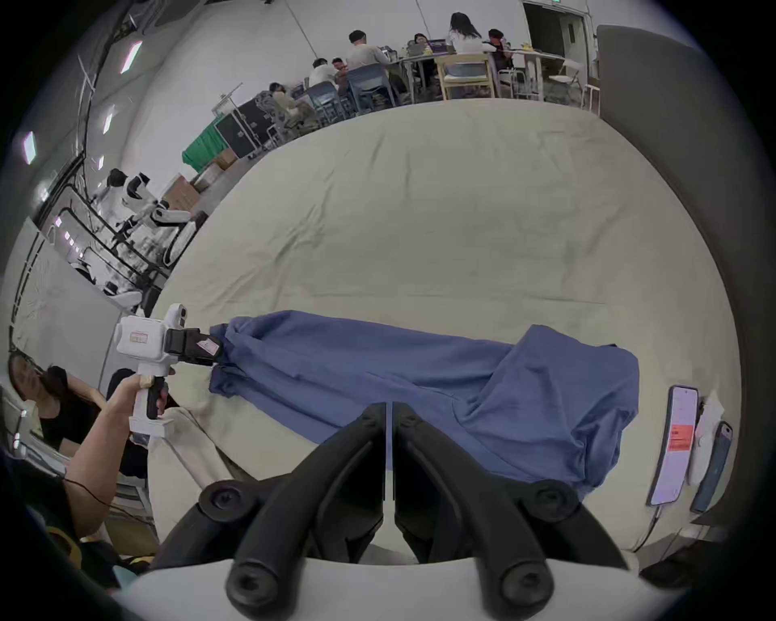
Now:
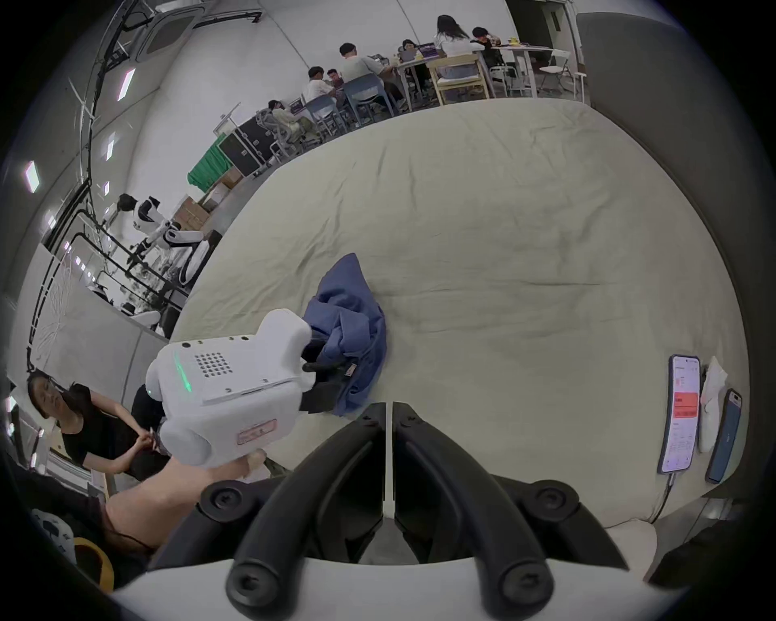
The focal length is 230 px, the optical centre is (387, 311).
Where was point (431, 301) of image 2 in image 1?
[419, 307]
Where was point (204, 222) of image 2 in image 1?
[194, 203]
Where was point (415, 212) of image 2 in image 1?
[408, 205]
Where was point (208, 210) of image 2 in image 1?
[199, 191]
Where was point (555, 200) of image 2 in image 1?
[561, 207]
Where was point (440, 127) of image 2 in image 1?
[443, 121]
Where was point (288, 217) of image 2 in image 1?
[274, 202]
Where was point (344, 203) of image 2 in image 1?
[333, 191]
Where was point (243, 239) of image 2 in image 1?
[226, 223]
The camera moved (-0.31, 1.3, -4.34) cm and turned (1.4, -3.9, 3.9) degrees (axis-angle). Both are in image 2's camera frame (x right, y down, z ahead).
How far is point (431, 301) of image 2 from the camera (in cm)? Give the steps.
Same point in image 1: (419, 307)
Lens distortion: small
Corrected for the turn = (419, 307) rotated by (-1.4, 3.9, -3.9) degrees = (435, 310)
Disparity in y = 310 - 301 = 9 px, too small to triangulate
Depth by eye ≈ 35.5 cm
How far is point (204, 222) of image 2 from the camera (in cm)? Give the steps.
Same point in image 1: (194, 203)
Lens distortion: too large to triangulate
Depth by eye ≈ 492.2 cm
